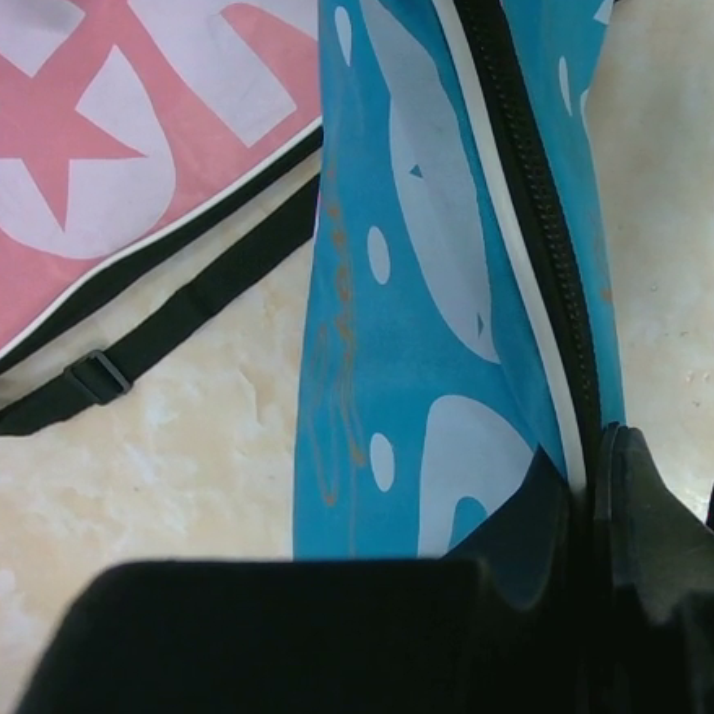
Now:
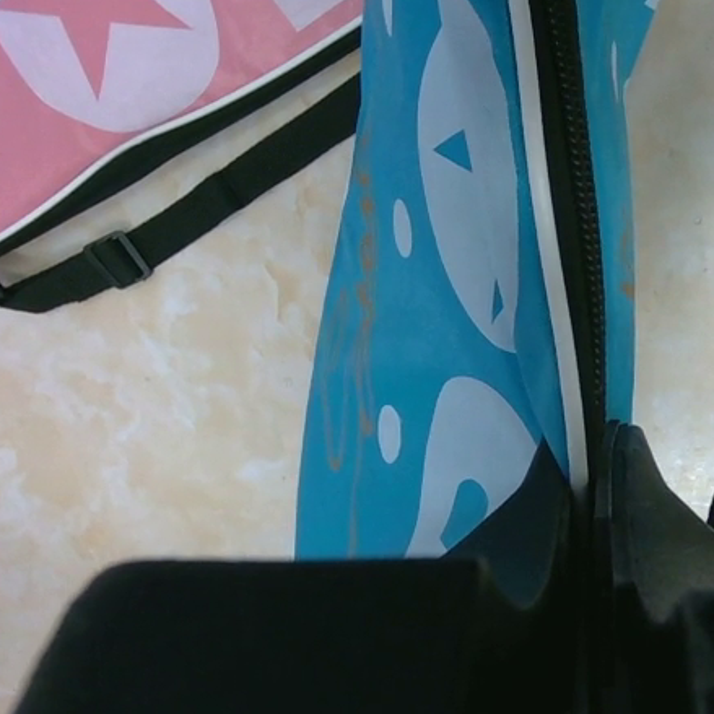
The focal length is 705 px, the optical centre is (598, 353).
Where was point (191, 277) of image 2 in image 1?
[169, 387]
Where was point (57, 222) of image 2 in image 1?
[37, 346]
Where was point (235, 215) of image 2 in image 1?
[207, 324]
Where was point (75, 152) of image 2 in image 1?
[47, 281]
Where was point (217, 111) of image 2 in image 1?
[180, 228]
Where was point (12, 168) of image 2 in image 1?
out of view
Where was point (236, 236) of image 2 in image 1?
[210, 344]
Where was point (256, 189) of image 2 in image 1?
[224, 297]
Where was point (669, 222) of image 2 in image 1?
[626, 291]
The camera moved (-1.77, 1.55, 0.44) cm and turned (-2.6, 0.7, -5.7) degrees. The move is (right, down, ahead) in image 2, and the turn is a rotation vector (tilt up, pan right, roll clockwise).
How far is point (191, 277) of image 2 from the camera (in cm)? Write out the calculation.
Same point in image 1: (169, 387)
Lens distortion: small
With the camera's turn undone = (169, 387) rotated by (2.6, -0.7, 5.7) degrees = (157, 312)
Disparity in y = 312 - 277 = 35 px
Pixels from centre = 312 - 353 = -41 px
Depth = (focal length · move down - pixels from centre · move ahead) / disparity = (705 · 1.55 - (-41) · 0.44) / 35 = (1092.75 - (-18.04)) / 35 = 1110.79 / 35 = 31.7 cm
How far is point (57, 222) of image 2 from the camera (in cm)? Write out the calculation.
Same point in image 1: (37, 346)
Lens distortion: too large to triangulate
Depth ≈ 31.0 cm
